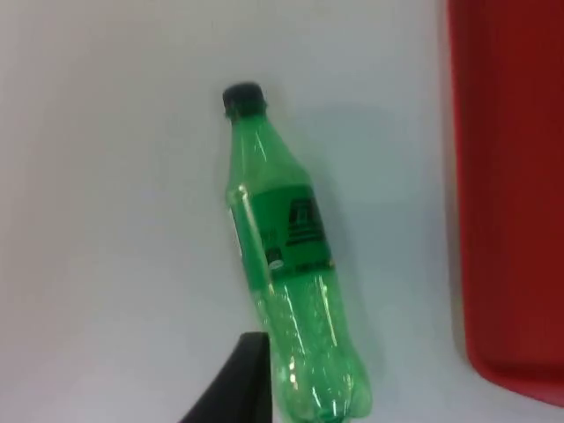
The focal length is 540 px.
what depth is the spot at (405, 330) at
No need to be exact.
around 39 cm

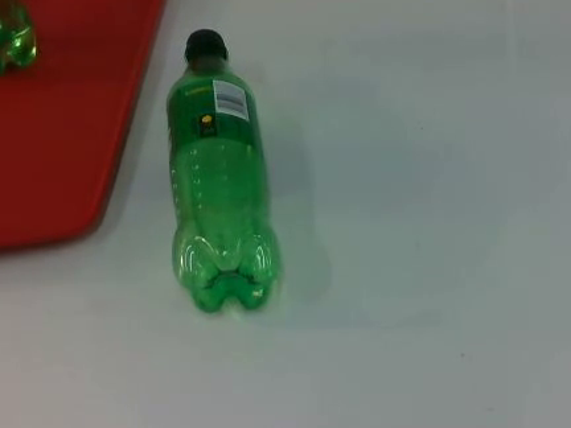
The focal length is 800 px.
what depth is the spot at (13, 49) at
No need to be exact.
around 64 cm

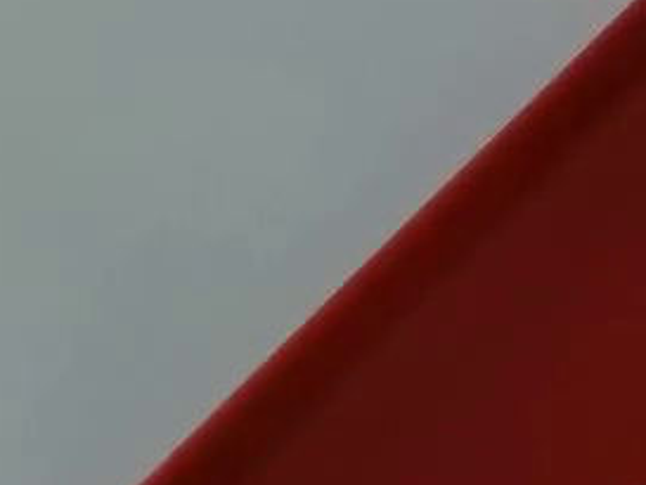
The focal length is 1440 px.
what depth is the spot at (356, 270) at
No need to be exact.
around 31 cm

